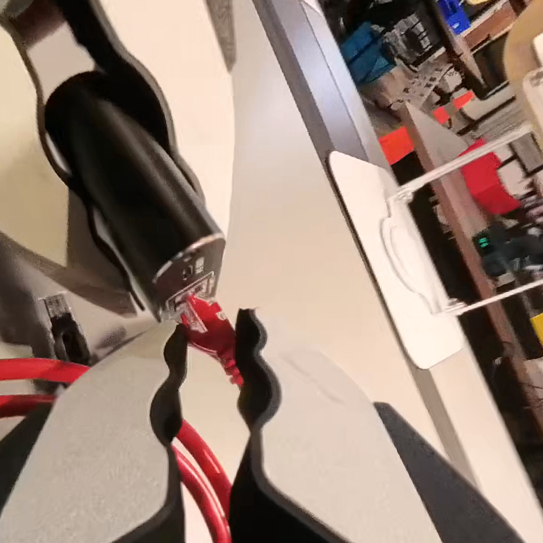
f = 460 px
what is distance of the surface at [486, 325] to the camera
=> 1616 millimetres.
what is distance of the surface at [424, 262] to the camera
=> 547 millimetres.
what is distance of the surface at [302, 124] to the camera
=> 464 millimetres.
what is distance of the surface at [53, 367] to the camera
=> 126 millimetres.
